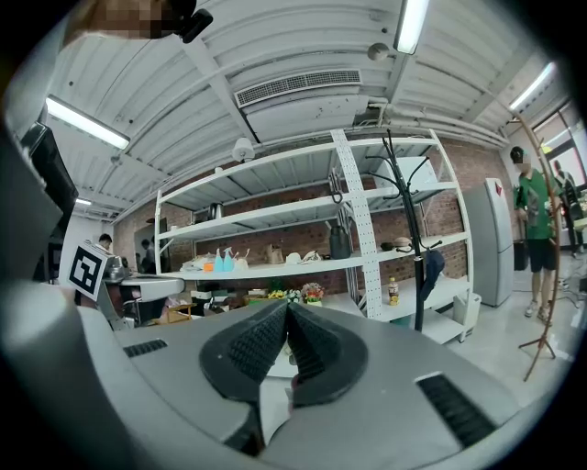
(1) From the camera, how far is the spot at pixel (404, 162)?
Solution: About 83 centimetres.
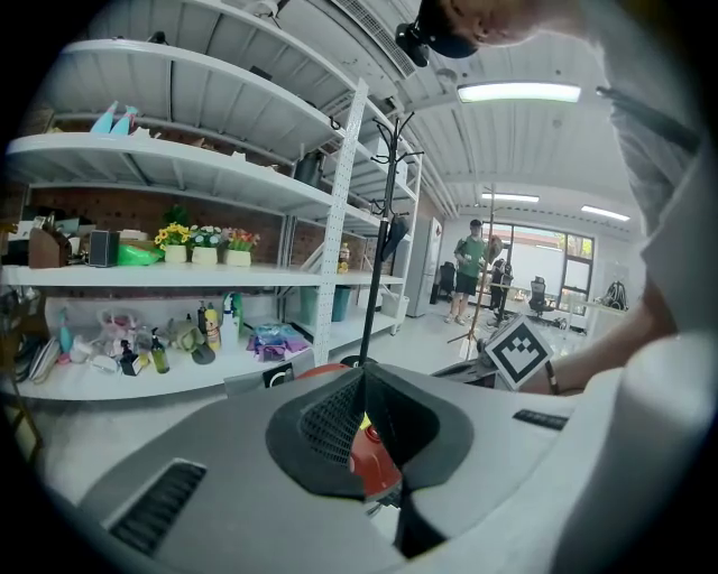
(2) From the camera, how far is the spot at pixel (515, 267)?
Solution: About 400 centimetres.
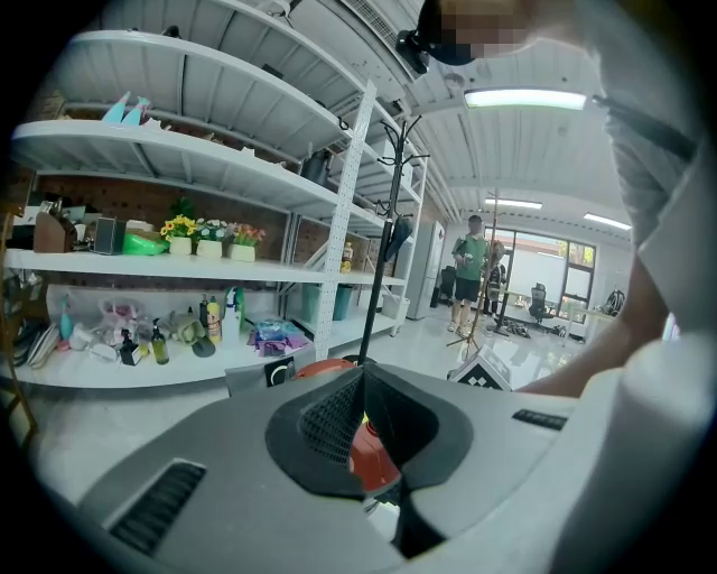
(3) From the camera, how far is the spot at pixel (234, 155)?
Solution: About 43 centimetres.
